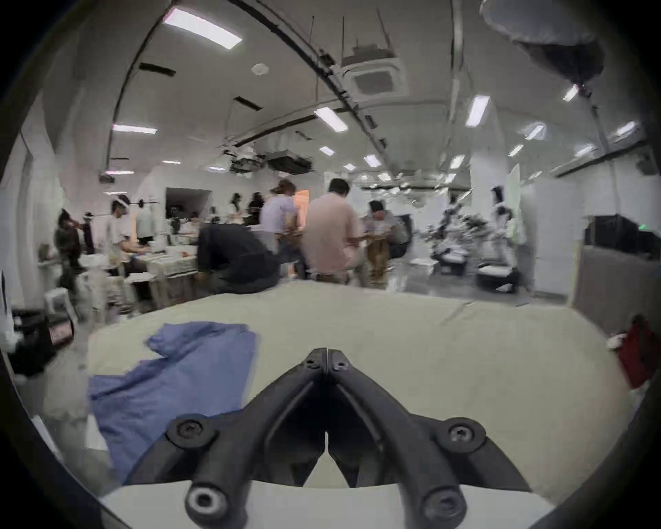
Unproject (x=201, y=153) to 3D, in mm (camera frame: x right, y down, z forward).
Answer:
(-4384, -3762, 5003)

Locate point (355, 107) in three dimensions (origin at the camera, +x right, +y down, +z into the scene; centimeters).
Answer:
(55.1, -352.9, 346.6)

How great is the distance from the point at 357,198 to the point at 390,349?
7.954 metres

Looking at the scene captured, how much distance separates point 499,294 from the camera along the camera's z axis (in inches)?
77.35

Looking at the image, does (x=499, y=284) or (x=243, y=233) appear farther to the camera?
(x=499, y=284)

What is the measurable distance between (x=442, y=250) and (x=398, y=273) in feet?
3.723

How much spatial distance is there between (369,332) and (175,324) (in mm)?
713

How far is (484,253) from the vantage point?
2893mm

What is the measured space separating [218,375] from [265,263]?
2.353ft

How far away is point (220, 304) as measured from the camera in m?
0.804

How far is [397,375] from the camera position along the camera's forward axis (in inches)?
15.03

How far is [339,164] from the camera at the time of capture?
23.839 feet

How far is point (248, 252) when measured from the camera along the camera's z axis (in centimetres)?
101.2

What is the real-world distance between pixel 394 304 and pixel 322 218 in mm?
920

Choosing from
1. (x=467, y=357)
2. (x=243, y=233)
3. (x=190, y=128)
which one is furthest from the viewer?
(x=190, y=128)

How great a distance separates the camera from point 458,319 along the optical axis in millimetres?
613

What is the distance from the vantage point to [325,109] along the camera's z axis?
328.5 cm

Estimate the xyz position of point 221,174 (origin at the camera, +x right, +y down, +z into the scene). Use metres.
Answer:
(-3.891, -3.246, 5.848)

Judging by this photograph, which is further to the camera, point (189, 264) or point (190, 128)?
point (190, 128)

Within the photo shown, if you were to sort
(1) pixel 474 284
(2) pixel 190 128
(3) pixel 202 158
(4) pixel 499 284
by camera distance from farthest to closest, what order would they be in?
(3) pixel 202 158, (2) pixel 190 128, (1) pixel 474 284, (4) pixel 499 284

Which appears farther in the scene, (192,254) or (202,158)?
(202,158)

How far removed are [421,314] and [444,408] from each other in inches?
17.48

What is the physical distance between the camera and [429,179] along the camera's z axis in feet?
21.664
